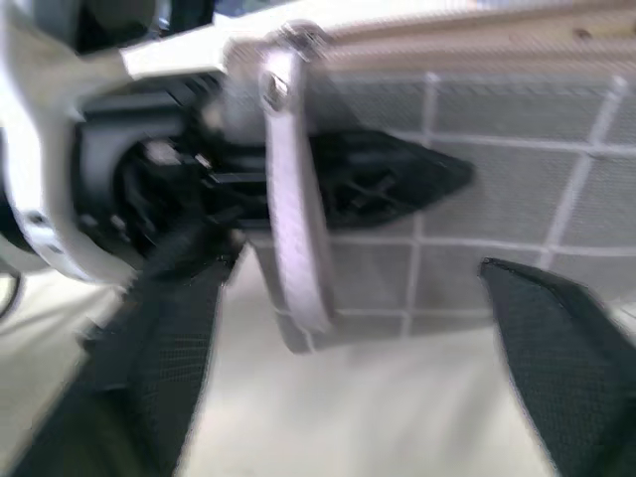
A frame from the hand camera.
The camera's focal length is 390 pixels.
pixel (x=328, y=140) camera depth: 10.5 cm
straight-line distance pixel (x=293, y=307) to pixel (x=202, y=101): 5.7 cm
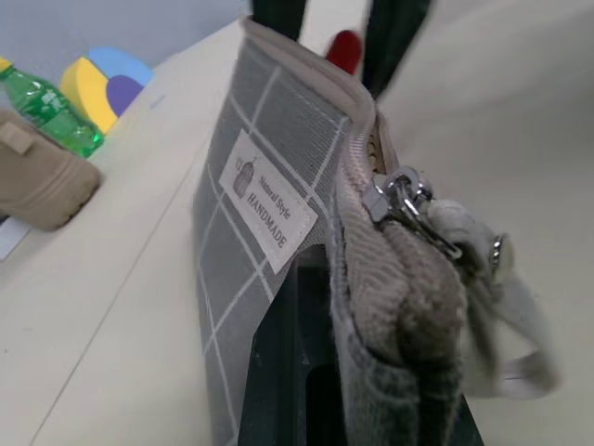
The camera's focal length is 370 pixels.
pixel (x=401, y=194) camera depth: 6.6 cm
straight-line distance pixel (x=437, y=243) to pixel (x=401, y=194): 1.1 cm
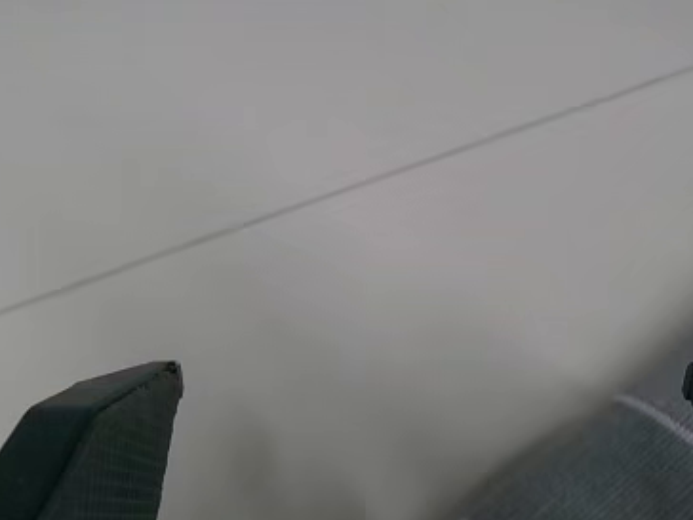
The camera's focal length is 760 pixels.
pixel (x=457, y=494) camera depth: 14.1 cm
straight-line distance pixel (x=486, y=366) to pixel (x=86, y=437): 10.8 cm
